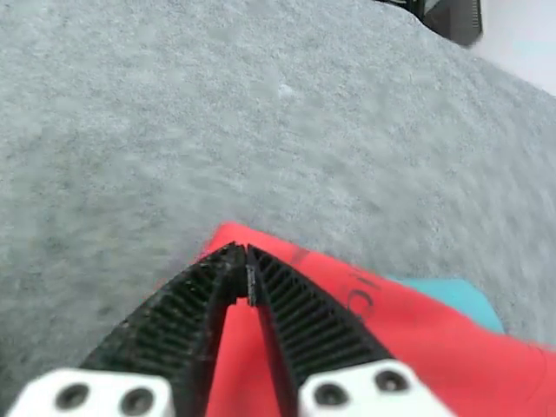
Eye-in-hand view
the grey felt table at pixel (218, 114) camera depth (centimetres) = 22.0
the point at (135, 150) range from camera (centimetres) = 19.8
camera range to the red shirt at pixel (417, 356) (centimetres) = 15.3
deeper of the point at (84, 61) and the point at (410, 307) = point at (84, 61)
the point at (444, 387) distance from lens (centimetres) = 14.8
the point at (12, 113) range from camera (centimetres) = 18.6
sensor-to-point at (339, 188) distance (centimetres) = 22.6
